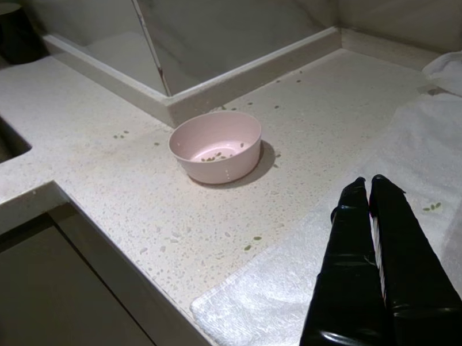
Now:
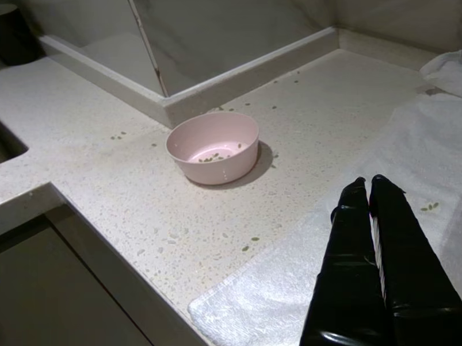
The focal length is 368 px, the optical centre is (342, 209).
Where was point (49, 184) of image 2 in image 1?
[52, 182]
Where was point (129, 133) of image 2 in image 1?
[132, 132]
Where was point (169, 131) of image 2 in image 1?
[171, 130]
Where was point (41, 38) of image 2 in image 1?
[45, 37]
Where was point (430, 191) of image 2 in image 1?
[432, 191]
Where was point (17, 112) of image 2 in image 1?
[21, 111]
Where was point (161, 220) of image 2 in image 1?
[164, 219]
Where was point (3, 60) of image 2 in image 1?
[7, 59]
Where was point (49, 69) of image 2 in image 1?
[52, 68]
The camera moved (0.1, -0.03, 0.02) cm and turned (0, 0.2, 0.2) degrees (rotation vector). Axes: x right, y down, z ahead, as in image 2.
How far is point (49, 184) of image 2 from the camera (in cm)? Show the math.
Same point in image 1: (52, 182)
Lens distortion: small
Corrected for the turn = (52, 182) rotated by (0, -0.2, -0.2) degrees = (50, 183)
Shift in x = 50 − 49 = 1 px, too small to triangulate
Depth ≈ 49.3 cm
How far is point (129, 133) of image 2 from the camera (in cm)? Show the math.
Same point in image 1: (132, 132)
Lens distortion: small
Corrected for the turn = (132, 132) rotated by (0, -0.2, -0.2) degrees = (130, 133)
Shift in x = 130 − 129 = 1 px, too small to triangulate
Depth ≈ 57.0 cm
